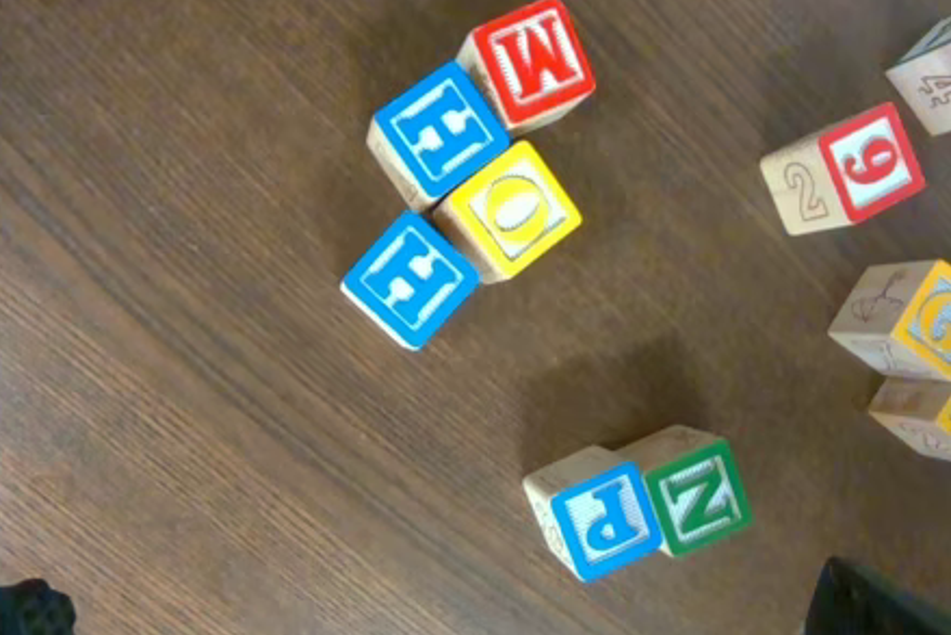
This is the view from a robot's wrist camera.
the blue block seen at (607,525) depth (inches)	8.5
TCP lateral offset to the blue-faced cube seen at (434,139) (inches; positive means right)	0.2
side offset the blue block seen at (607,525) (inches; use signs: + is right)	2.3
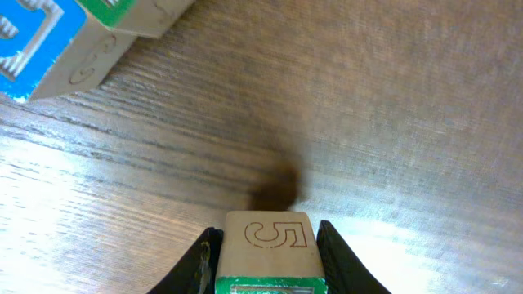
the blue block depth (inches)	2.5
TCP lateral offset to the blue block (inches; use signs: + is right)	-2.2
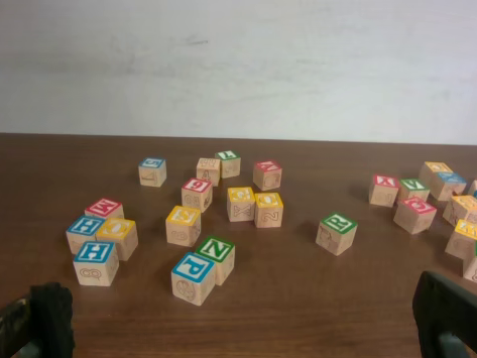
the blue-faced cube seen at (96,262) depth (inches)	11.5
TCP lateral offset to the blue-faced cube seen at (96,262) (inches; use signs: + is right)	-4.8
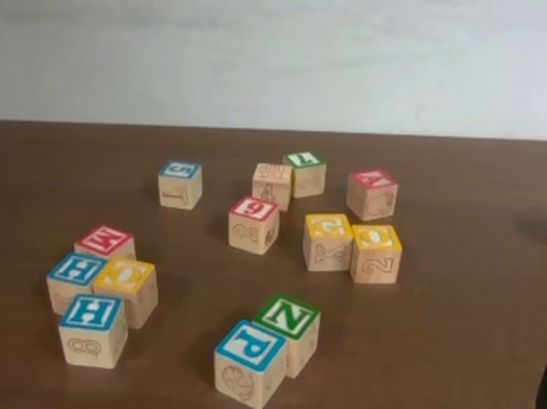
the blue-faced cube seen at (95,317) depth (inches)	12.2
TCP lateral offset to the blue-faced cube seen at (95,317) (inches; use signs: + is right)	-3.2
